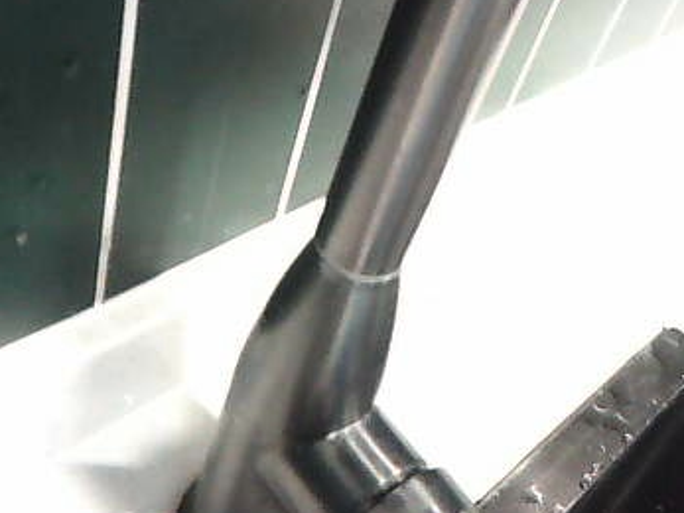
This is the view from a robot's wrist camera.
The image puts the spot at (x=619, y=247) at a depth of 48.4cm.
From the viewpoint of this photo, the spot at (x=64, y=103) is 22.4cm away.
The Euclidean distance from the spot at (x=105, y=174) to the spot at (x=64, y=103) measures 3.3cm.
The spot at (x=68, y=87) and the spot at (x=231, y=79) differ in depth, and the closer of them is the spot at (x=68, y=87).
distance from the spot at (x=446, y=223) to the spot at (x=231, y=79) is roughly 21.7cm
Going straight from the spot at (x=619, y=247) to the spot at (x=68, y=87) covers 34.4cm.
The spot at (x=446, y=223) has a depth from the camera of 46.0cm.
Taking the spot at (x=105, y=174) as the reference, the spot at (x=647, y=510) is farther away by 20.1cm.
